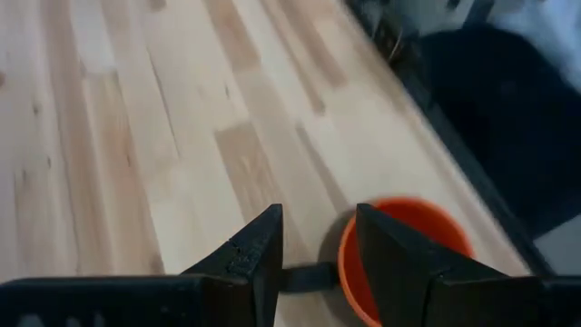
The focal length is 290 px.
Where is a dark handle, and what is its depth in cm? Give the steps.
Pixel: (306, 276)
Edges: (306, 265), (310, 291)
Apparent size = √((310 − 306)² + (291 − 265)²) = 26 px
Actual size ≈ 2.5 cm
Distance = focal length × actual size ÷ apparent size = 290 × 2.5 ÷ 26 = 27.9 cm
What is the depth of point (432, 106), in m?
0.372
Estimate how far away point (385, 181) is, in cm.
33.2
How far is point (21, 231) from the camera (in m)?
0.302
